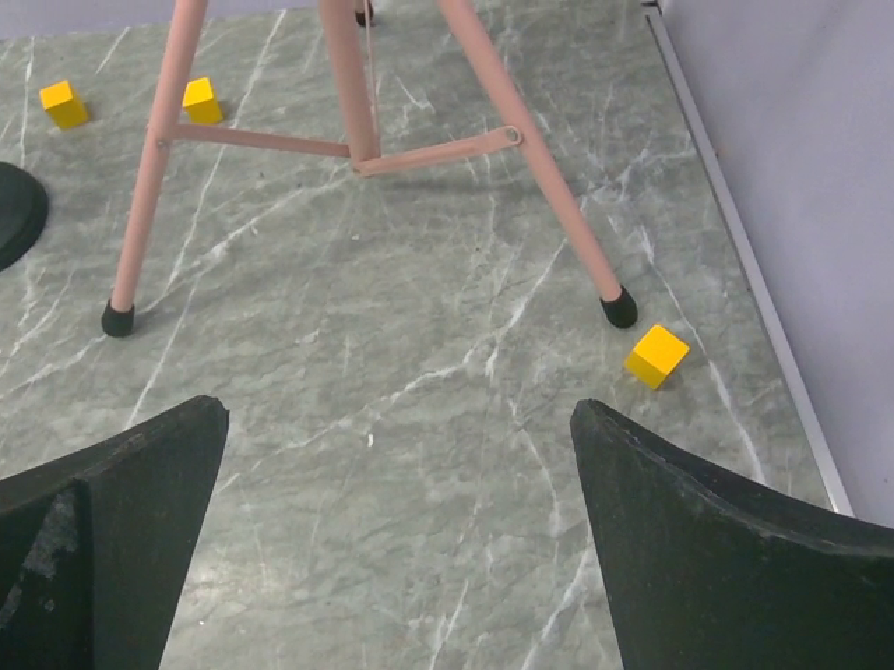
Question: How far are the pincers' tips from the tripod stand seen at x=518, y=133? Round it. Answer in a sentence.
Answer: It measures 21 centimeters.

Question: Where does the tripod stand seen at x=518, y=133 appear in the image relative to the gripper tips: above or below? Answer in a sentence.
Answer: In the image, the tripod stand seen at x=518, y=133 is above the gripper tips.

